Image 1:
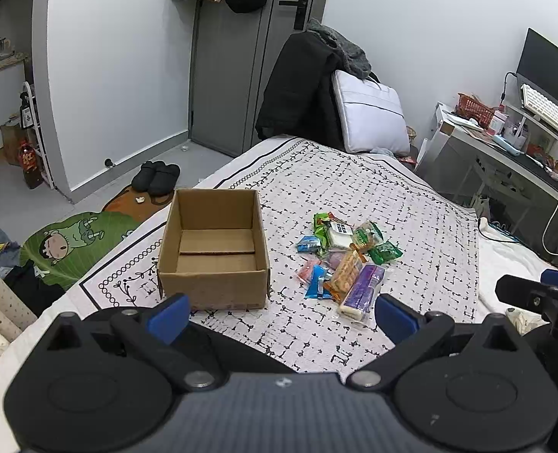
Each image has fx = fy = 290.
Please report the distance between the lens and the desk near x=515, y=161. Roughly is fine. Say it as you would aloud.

sixty-two centimetres

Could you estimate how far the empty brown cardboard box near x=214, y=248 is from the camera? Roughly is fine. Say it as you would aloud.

fifty-two centimetres

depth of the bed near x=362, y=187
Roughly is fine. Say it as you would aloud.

seventy-four centimetres

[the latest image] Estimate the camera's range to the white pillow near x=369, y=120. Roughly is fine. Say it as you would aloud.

eighty-seven centimetres

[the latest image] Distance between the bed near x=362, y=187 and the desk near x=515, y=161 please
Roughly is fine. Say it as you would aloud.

fifty-one centimetres

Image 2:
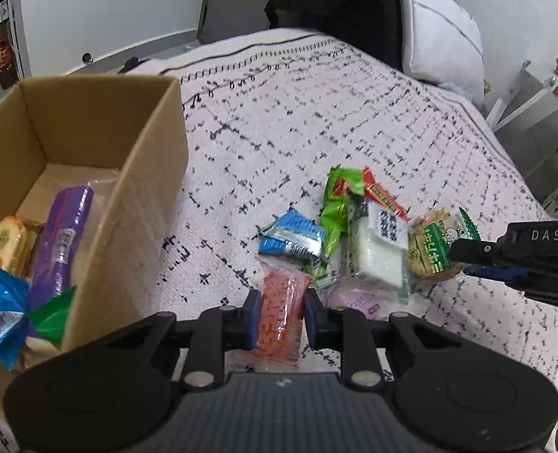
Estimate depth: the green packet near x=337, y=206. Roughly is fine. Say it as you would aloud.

twenty-three centimetres

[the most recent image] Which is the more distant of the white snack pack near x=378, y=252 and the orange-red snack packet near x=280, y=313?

the white snack pack

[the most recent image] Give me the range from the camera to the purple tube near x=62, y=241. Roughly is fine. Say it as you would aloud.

fourteen centimetres

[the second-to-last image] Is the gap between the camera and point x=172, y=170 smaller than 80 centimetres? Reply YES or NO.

NO

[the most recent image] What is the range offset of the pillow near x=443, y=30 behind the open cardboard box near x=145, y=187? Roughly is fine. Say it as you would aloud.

twenty-eight centimetres

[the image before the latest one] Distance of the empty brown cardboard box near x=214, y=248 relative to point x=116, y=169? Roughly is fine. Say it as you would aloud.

one hundred eighteen centimetres

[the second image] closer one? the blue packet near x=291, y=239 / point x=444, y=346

point x=444, y=346

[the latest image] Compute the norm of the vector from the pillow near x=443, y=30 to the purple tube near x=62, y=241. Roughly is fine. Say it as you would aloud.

sixty-eight centimetres

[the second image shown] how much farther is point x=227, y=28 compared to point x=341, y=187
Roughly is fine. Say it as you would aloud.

ninety-one centimetres

